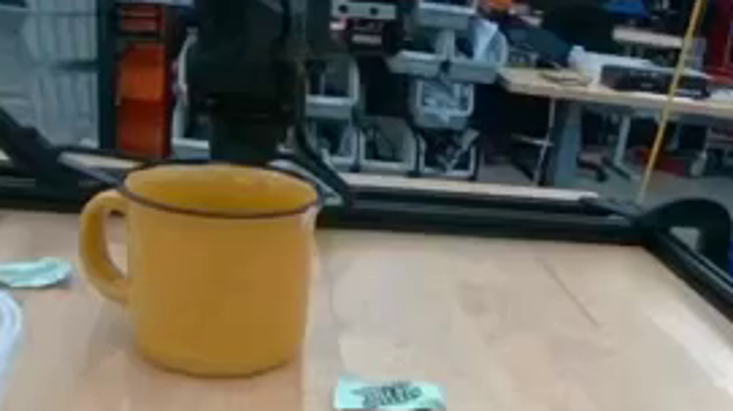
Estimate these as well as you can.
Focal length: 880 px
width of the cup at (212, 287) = 129 mm.
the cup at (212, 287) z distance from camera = 459 mm.
